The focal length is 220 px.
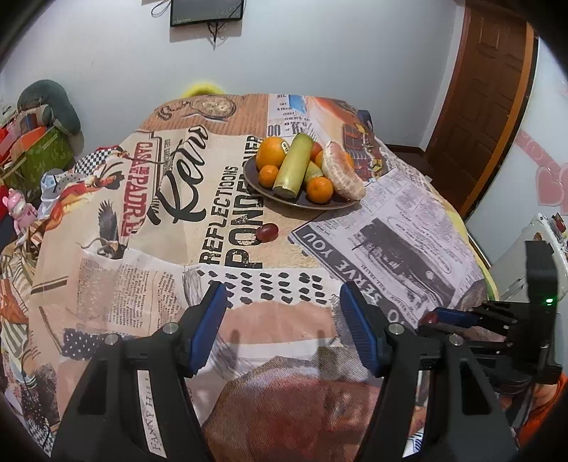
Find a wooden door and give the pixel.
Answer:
(486, 89)

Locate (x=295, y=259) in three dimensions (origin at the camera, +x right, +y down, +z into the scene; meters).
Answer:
(0.012, 0.034, 0.243)

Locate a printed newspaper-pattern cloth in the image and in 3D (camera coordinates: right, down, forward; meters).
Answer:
[178,199], at (-0.154, -0.042, 0.288)

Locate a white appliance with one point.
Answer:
(544, 236)

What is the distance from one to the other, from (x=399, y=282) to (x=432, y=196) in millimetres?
264

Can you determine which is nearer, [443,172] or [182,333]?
[182,333]

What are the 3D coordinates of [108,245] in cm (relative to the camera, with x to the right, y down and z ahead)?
(-23.6, 2.3, 22.1)

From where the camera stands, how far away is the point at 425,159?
186.5 centimetres

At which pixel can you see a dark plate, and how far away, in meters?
(256, 181), 0.316 meters

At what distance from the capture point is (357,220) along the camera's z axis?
0.303 meters

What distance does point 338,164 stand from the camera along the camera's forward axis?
298mm

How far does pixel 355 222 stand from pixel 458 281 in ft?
0.612

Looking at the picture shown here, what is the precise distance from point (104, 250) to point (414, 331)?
38.9cm

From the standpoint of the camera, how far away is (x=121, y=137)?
40.53 inches

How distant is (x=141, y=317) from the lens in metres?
0.163

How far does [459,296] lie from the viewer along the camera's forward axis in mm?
225

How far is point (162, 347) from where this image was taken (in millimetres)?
63

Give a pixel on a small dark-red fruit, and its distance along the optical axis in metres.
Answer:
[266, 233], 0.254 metres

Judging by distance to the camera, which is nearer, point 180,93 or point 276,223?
point 276,223

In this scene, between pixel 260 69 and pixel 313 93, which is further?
pixel 313 93

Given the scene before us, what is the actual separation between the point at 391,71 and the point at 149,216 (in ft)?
6.041

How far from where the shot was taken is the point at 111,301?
161 mm
